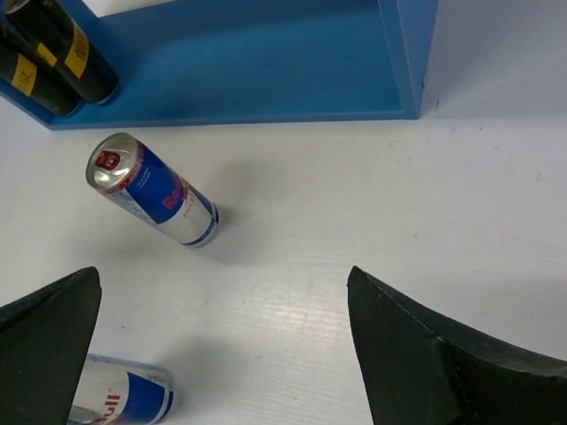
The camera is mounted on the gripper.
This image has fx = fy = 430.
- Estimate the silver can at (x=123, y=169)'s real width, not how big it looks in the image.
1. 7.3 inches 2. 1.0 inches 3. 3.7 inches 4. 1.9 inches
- 4.
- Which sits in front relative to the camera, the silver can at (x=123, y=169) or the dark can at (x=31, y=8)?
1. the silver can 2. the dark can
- 1.
